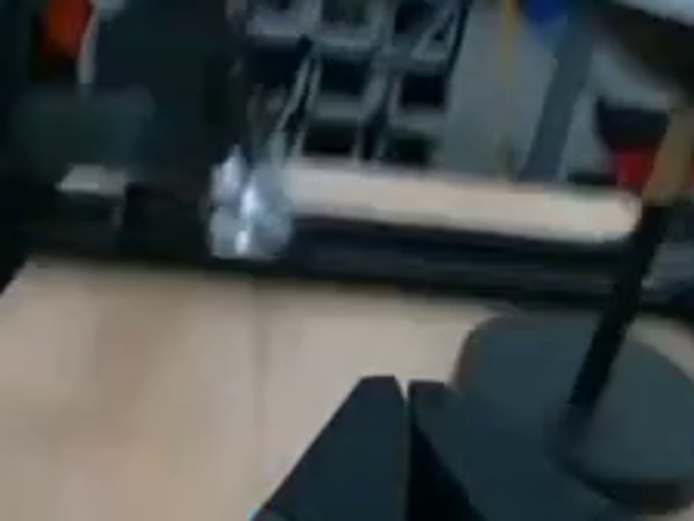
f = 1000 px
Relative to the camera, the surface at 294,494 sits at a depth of 7.6 centimeters.
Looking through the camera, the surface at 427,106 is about 233.2 centimeters away.
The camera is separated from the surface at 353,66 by 226.3 centimeters.
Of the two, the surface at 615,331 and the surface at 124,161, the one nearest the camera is the surface at 124,161.
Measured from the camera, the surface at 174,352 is 56.7 centimeters away.
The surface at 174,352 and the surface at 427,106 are 183.4 centimeters apart.
